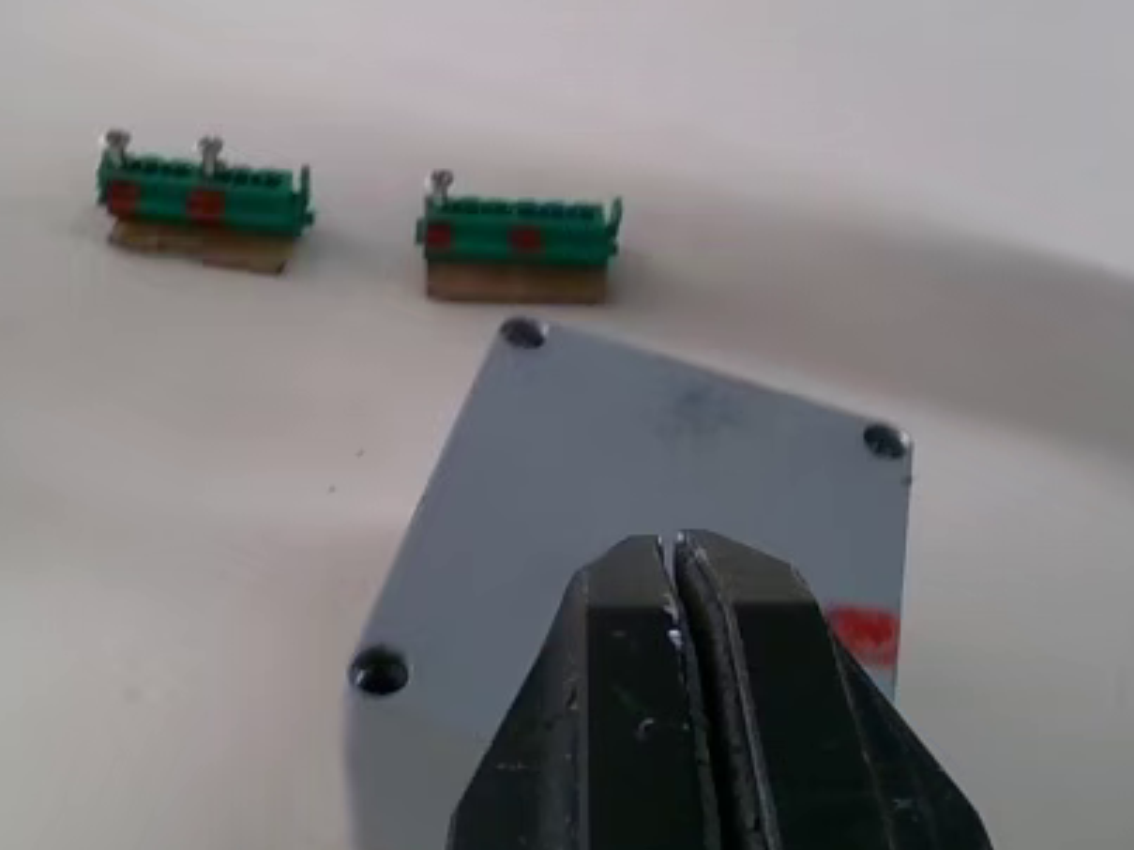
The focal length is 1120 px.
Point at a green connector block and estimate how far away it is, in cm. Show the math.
Position in the image: (142, 187)
Endpoints: (99, 187), (312, 203)
Apparent span = sqrt((312 - 99)^2 + (203 - 187)^2) = 214 px
True span ≈ 4.7 cm
Depth = focal length * true span / apparent span = 1120 * 4.7 / 214 = 24.6 cm
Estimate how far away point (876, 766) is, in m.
0.07
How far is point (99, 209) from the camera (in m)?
0.26
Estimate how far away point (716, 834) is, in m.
0.06
